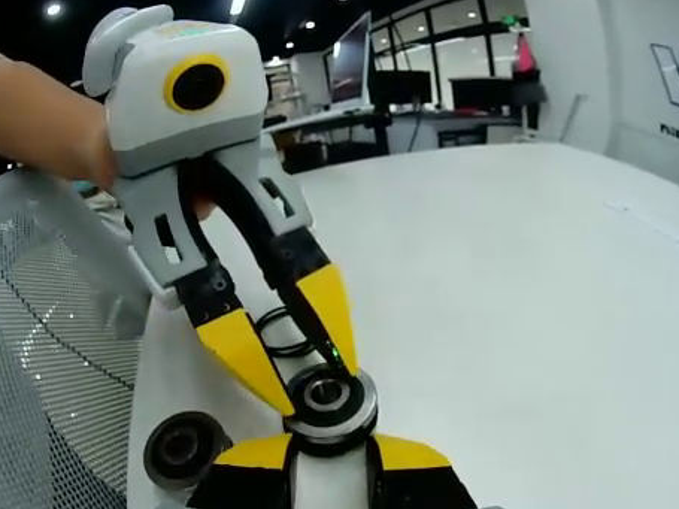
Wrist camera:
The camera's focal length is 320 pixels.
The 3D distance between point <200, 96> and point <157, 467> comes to 6.0 inches.
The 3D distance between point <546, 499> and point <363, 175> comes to 19.5 inches.
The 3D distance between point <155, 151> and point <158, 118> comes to 0.7 inches.
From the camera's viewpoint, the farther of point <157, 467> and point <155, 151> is point <155, 151>.
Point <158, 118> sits 4.1 inches from the camera.
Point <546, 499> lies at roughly 2.9 inches from the camera.
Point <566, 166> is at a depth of 20.8 inches.
